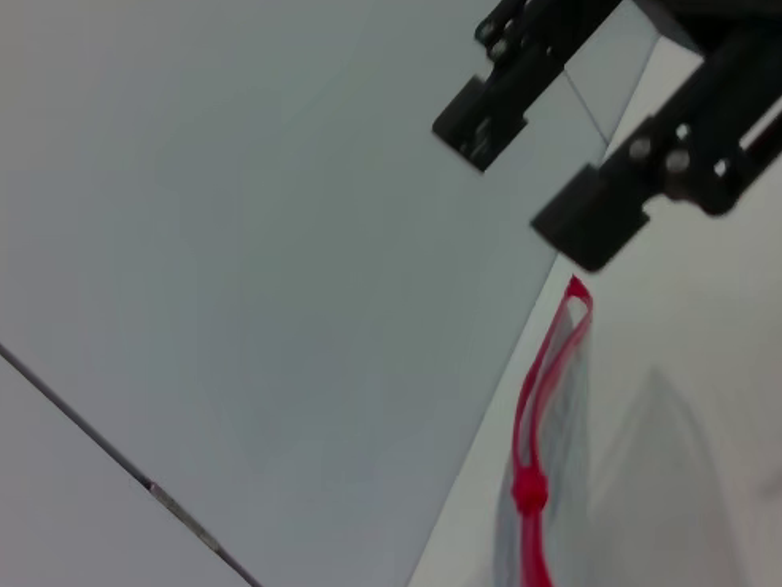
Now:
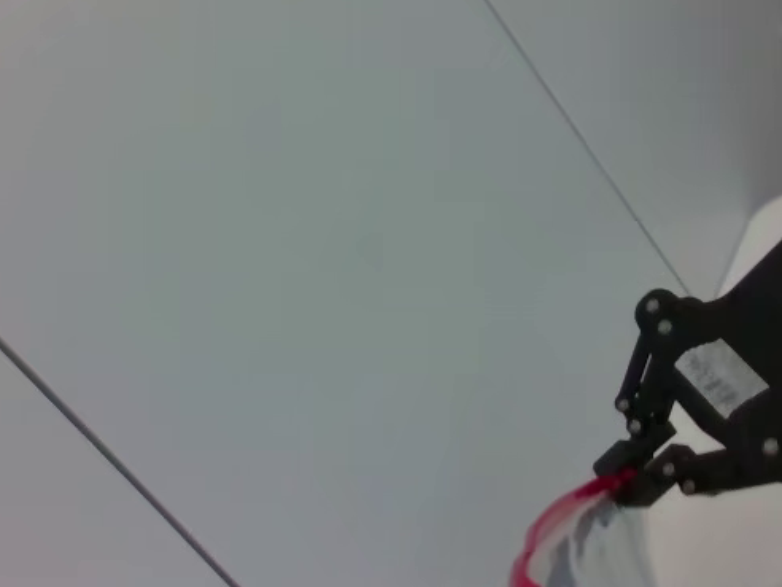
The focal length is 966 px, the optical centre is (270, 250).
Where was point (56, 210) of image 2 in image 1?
out of view
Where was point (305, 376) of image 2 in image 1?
[170, 188]
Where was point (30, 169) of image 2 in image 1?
out of view
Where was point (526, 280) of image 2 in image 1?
[423, 90]
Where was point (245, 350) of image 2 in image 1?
[95, 156]
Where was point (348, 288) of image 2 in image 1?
[221, 89]
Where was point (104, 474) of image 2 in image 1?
out of view
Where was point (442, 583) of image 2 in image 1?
[326, 415]
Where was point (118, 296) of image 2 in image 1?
out of view
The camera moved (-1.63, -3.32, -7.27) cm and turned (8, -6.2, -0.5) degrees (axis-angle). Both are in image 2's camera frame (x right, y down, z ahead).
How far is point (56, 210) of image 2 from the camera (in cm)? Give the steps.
Match in image 1: out of view, so can't triangulate
Estimated depth ~ 43.7 cm
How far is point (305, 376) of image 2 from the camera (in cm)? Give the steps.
Match in image 1: (170, 188)
Lens distortion: small
With the camera's turn undone = (170, 188) rotated by (-8, 6.2, 0.5) degrees = (275, 323)
Parallax in y = 323 - 376 = -53 px
Pixels from centre = 323 - 250 = 73 px
Depth = (focal length * move down - pixels from centre * move ahead) / parallax = (966 * (-3.32) - 73 * (-7.27)) / (-53) = (-3207.12 - (-530.71)) / (-53) = -2676.41 / (-53) = 50.5 cm
